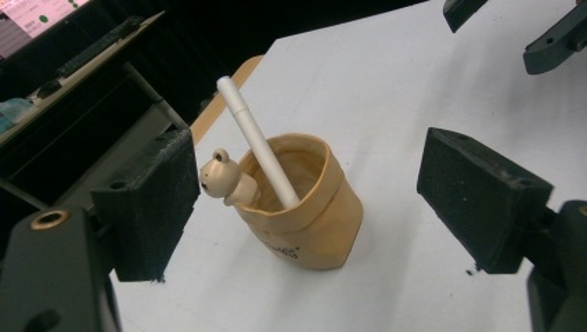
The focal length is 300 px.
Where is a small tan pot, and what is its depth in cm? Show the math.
Pixel: (306, 231)
Edges: (253, 233), (345, 178)
Span in the image = √((345 - 253)² + (233 - 178)²) = 107 px
True span ≈ 7.0 cm
Distance from the camera = focal length · true span / span in the image = 300 · 7.0 / 107 = 19.6 cm
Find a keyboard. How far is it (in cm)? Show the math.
Pixel: (129, 25)
Edges: (58, 74), (142, 17)
Span in the image = √((142 - 58)² + (74 - 17)²) = 102 px
True span ≈ 41.2 cm
Distance from the camera = focal length · true span / span in the image = 300 · 41.2 / 102 = 121.2 cm
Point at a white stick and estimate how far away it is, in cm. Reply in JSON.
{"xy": [229, 91], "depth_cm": 21.1}
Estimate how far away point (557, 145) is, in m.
0.204
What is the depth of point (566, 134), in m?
0.206
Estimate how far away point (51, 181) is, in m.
1.328
